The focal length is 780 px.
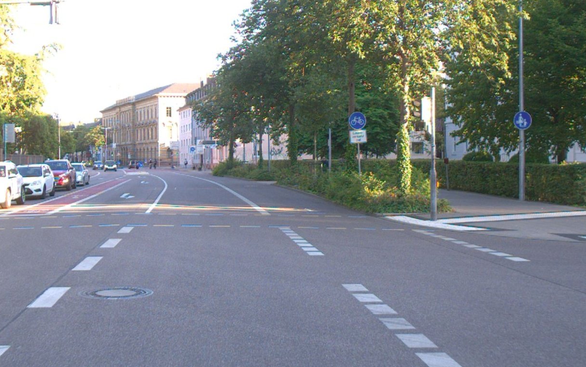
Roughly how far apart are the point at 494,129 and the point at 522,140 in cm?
255

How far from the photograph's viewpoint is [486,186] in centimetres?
3165

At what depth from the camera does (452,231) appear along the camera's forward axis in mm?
17898

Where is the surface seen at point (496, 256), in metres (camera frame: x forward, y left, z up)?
(12.87, -3.28, -1.12)

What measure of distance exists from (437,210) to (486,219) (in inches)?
49.9

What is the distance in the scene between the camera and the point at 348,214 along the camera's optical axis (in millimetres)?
22894

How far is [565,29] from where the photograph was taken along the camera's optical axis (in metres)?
25.3

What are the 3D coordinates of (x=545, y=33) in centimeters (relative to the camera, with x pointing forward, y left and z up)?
(2785, -889, 504)

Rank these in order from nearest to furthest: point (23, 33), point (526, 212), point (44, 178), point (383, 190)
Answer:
point (526, 212) < point (383, 190) < point (44, 178) < point (23, 33)

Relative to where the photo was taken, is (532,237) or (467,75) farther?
(467,75)

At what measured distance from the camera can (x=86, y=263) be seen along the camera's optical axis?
11.3m

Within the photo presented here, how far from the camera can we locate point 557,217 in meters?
20.3

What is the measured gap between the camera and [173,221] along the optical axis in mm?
19334

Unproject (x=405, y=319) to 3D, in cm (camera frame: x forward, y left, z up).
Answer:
(756, -106, -124)

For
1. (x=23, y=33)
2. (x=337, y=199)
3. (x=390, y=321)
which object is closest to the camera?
(x=390, y=321)

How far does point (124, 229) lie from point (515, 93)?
20.3 meters

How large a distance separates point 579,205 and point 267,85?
79.1 feet

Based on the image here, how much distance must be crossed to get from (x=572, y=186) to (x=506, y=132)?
912cm

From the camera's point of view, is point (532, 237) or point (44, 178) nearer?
point (532, 237)

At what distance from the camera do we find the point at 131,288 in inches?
357

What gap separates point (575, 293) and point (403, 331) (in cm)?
307

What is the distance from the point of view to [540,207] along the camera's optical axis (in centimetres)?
2354
